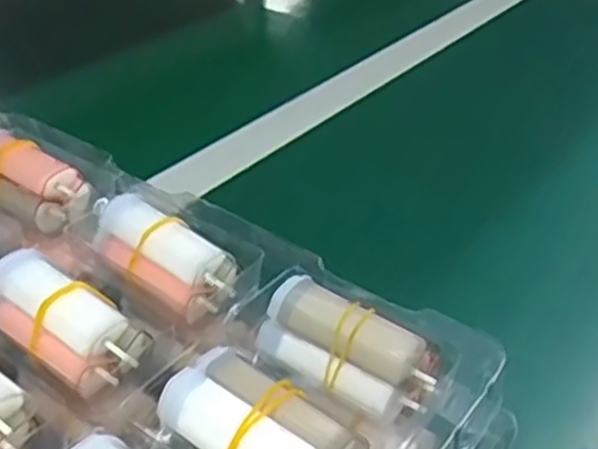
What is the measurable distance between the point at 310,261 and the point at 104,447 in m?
0.121

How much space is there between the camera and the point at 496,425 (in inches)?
11.30

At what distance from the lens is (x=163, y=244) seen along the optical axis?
1.036 feet

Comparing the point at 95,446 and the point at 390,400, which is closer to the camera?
the point at 95,446

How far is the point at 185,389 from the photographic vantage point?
0.254 meters

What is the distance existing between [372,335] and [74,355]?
4.32 inches

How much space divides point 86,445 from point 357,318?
4.06 inches

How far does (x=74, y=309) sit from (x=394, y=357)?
0.121 metres

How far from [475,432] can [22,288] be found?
18.4 centimetres

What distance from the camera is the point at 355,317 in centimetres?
27.6

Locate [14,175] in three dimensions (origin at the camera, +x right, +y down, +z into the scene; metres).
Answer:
(-0.136, -0.023, 0.363)

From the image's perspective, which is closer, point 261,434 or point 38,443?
point 261,434

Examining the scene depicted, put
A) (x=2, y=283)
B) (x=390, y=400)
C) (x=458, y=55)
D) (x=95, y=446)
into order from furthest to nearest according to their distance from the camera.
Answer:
(x=458, y=55)
(x=2, y=283)
(x=390, y=400)
(x=95, y=446)

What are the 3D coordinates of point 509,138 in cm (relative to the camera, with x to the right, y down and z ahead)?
(25.6, -10.4, 89.0)

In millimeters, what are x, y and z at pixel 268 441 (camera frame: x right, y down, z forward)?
(-10, 69, 236)

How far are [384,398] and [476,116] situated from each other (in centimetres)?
66.7

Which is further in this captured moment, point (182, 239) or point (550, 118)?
point (550, 118)

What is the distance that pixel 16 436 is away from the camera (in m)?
0.259

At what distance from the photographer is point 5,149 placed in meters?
0.371

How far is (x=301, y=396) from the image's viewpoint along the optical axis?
0.821 ft

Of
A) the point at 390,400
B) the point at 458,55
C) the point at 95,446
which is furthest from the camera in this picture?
the point at 458,55

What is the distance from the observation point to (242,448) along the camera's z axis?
0.237 m

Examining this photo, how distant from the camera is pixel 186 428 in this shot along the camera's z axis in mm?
248
